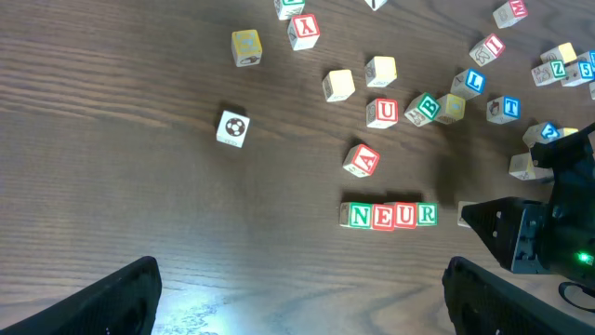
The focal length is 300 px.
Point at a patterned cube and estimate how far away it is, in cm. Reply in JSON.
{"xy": [383, 107], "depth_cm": 38.8}
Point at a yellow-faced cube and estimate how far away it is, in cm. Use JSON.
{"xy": [246, 46], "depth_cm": 35.5}
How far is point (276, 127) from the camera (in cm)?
37.9
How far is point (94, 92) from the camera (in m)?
0.332
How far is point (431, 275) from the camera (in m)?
0.404
